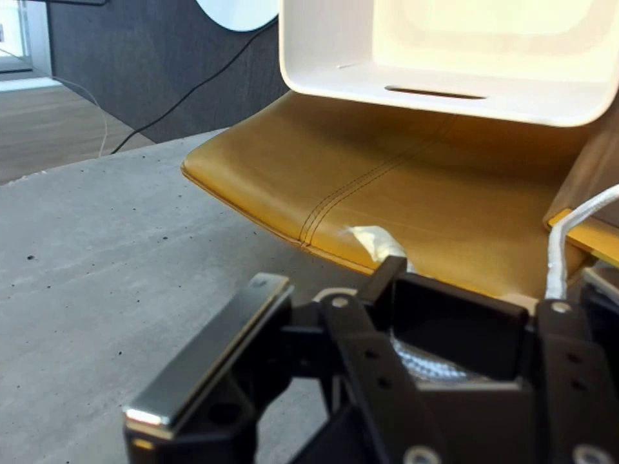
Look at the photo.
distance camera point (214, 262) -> 0.576 metres.
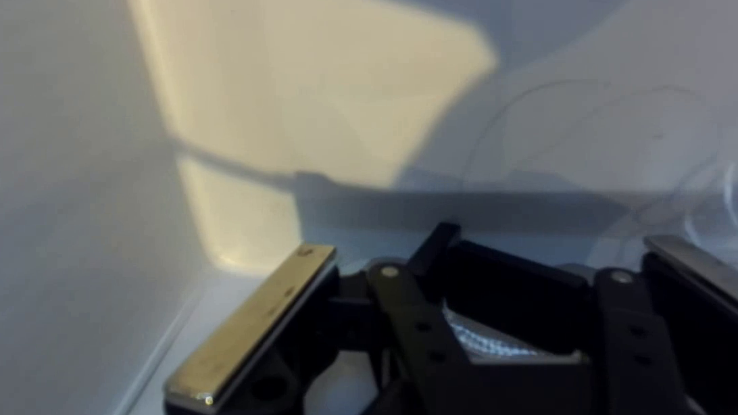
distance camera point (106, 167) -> 0.137 metres.
